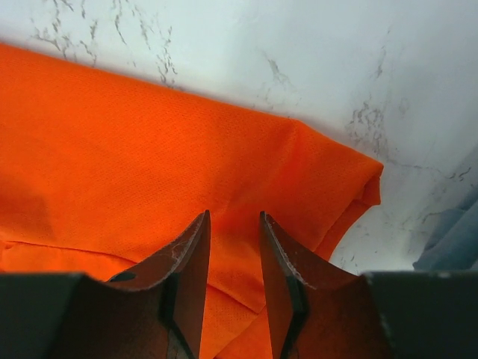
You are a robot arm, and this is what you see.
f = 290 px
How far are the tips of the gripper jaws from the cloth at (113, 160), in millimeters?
84 mm
